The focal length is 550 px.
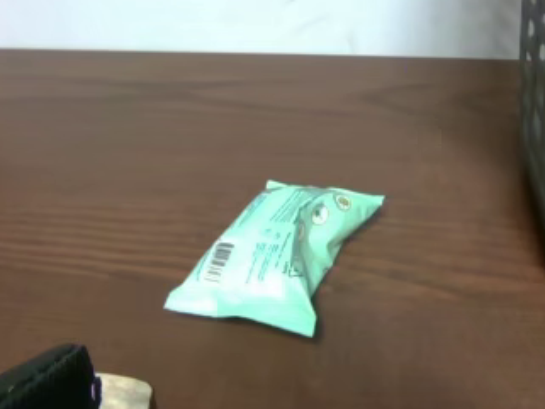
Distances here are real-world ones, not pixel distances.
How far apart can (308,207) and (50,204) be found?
0.691 ft

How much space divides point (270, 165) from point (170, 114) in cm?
13.6

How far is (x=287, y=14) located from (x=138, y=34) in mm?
177

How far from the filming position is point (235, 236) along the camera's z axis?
1.052ft

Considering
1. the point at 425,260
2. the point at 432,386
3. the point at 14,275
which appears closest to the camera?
the point at 432,386

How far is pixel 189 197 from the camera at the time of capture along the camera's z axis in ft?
1.385

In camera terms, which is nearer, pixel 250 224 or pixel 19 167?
pixel 250 224

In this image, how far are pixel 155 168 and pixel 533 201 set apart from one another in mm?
293

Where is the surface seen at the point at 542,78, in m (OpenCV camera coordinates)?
(0.165, -0.077, 0.315)

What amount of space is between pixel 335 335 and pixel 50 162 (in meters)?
0.297

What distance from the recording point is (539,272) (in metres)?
0.322

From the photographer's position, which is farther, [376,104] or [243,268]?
[376,104]

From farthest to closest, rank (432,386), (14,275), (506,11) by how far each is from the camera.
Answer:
(506,11), (14,275), (432,386)

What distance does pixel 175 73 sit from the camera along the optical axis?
601 mm

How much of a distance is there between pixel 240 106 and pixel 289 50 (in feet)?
0.421

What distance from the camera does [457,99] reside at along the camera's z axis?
50.5 centimetres

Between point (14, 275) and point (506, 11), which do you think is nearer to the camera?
point (14, 275)

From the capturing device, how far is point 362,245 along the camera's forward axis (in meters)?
0.360

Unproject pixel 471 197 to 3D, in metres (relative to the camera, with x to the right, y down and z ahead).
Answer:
(0.145, -0.005, 0.387)

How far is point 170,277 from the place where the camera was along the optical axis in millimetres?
358

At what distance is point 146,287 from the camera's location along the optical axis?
13.87 inches

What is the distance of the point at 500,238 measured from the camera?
351mm

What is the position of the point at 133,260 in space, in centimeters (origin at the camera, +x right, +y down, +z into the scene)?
(-8.7, 3.6, 37.4)
